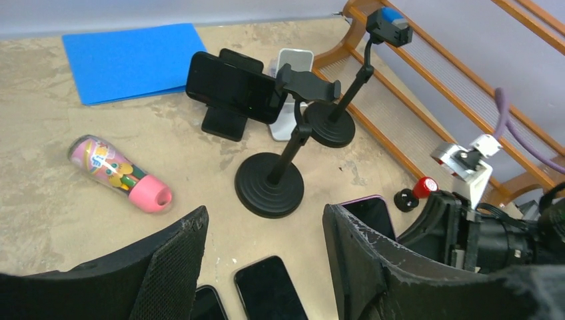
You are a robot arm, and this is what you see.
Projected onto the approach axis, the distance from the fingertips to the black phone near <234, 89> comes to 29.4cm.
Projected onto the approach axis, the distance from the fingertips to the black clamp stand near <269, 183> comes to 19.6cm.
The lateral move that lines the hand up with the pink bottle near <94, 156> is 22.8cm left.
